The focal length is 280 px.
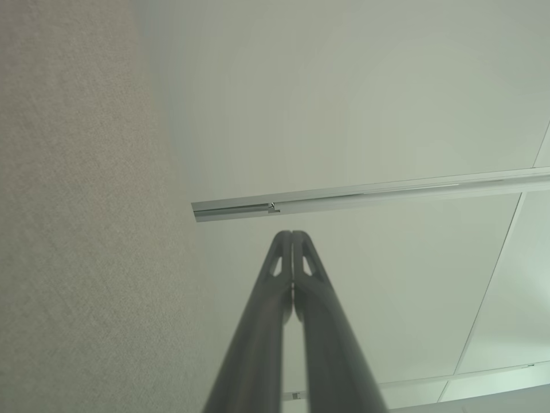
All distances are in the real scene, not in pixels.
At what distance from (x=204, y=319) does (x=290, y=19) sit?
19.82 inches

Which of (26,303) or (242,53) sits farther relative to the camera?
(242,53)

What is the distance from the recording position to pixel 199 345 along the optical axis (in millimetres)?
393

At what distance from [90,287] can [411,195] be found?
22.81 inches

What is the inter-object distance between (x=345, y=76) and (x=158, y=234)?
395 mm

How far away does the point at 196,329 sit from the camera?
39.6 centimetres

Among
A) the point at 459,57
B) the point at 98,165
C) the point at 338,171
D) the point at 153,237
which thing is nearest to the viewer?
the point at 98,165

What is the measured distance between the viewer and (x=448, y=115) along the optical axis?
1.646 ft

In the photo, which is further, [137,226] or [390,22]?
[390,22]

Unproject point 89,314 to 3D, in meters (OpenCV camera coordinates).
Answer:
(-0.126, 0.074, 0.200)

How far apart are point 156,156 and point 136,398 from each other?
0.776ft

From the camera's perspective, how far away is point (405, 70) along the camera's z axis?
46.1cm

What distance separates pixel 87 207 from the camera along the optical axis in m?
0.21

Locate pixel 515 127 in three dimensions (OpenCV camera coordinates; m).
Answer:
(0.487, -0.161, 0.521)

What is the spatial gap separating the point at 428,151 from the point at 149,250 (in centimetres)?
52.3

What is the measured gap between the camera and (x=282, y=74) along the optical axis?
0.51 meters

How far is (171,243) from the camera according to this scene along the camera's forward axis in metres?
0.34

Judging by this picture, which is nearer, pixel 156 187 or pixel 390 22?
pixel 156 187

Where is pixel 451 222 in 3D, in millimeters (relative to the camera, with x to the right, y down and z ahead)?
(406, 38, 620)

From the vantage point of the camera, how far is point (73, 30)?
20.9cm

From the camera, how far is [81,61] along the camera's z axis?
0.705ft

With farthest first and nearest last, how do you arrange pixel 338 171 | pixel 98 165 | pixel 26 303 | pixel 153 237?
1. pixel 338 171
2. pixel 153 237
3. pixel 98 165
4. pixel 26 303

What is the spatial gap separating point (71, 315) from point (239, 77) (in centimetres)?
46.1
